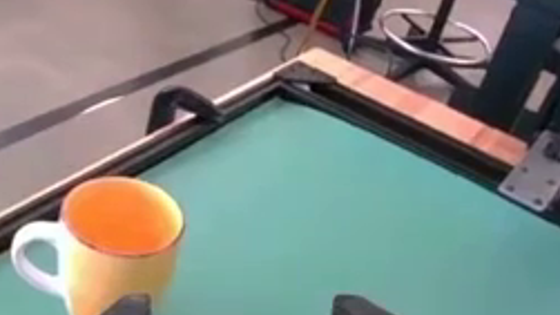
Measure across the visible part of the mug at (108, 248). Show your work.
True span: about 11.5 cm
Edge pixels: (49, 293), (172, 200)
Span in pixels = sqrt((172 - 49)^2 + (293 - 200)^2) = 154 px
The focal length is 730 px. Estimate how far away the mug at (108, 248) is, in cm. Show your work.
Distance = focal length * true span / span in pixels = 730 * 11.5 / 154 = 54.5 cm
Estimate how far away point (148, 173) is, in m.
0.733
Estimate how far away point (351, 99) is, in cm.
92.2
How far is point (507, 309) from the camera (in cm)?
64.7
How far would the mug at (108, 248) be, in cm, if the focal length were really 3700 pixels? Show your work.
Distance = focal length * true span / span in pixels = 3700 * 11.5 / 154 = 276.3 cm
